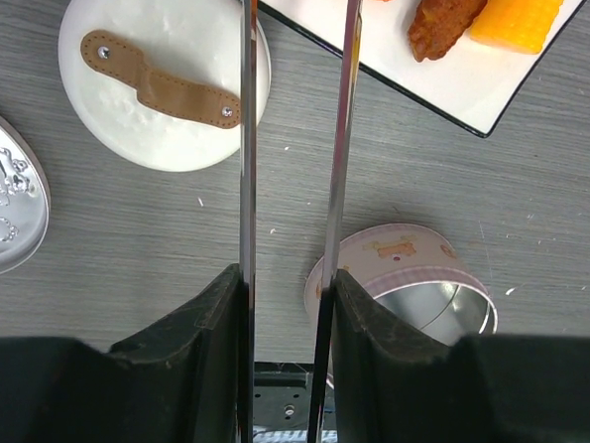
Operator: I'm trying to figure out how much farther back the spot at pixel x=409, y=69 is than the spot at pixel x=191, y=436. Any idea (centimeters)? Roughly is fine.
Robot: 15 centimeters
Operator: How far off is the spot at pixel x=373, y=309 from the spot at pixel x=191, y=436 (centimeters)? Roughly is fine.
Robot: 5 centimeters
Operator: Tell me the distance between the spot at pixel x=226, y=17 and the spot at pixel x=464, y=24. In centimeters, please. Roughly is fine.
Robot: 12 centimeters
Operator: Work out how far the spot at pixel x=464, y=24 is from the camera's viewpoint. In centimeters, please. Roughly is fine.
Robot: 20 centimeters
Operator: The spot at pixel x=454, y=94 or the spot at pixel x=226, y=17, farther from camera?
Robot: the spot at pixel x=454, y=94
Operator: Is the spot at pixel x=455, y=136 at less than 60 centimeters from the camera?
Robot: yes
